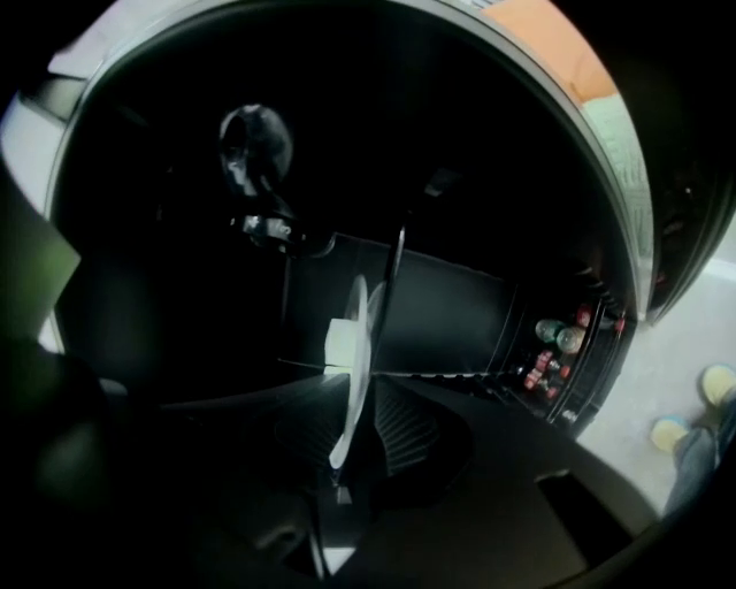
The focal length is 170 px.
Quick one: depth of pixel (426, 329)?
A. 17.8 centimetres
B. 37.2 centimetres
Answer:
B
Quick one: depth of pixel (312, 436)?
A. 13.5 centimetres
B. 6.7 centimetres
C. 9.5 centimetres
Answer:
B
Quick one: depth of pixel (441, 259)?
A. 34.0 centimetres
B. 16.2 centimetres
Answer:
A
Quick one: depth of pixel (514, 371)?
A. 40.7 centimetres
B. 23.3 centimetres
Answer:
A
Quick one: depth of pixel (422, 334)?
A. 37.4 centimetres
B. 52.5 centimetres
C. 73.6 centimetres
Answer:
A
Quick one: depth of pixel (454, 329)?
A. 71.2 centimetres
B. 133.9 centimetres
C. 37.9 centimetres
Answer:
C
